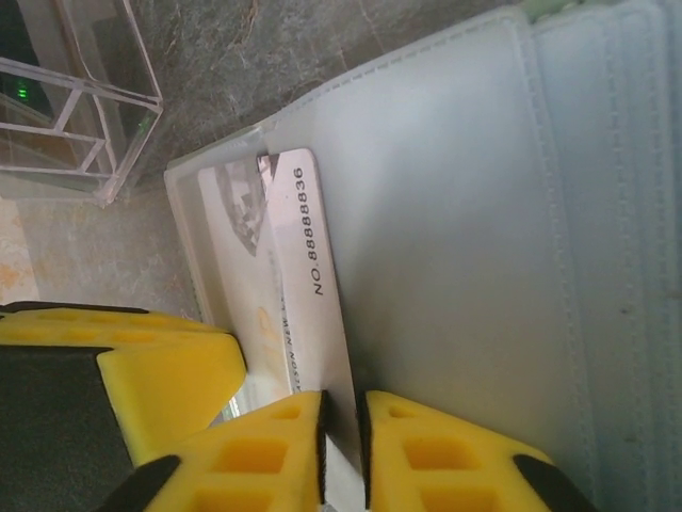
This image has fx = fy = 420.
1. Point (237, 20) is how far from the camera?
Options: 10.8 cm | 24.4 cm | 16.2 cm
10.8 cm
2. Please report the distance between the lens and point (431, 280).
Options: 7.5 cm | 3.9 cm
7.5 cm
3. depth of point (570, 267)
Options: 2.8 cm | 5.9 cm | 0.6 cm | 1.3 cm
5.9 cm
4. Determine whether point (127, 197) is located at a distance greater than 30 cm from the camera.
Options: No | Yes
No
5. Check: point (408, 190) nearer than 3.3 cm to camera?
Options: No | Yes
No
